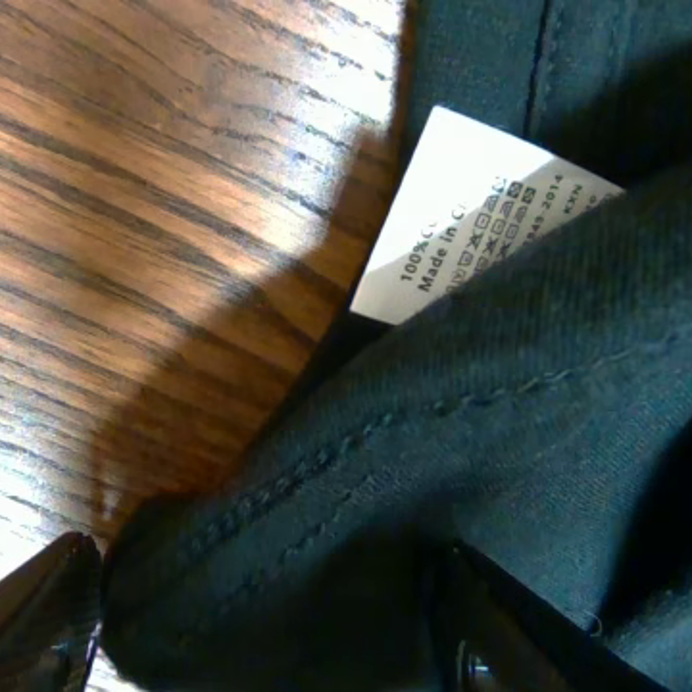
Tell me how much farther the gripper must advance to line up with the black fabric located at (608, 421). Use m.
0.008
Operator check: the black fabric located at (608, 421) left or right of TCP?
right
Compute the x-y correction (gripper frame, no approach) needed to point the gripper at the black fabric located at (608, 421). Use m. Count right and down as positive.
[0.052, -0.021]
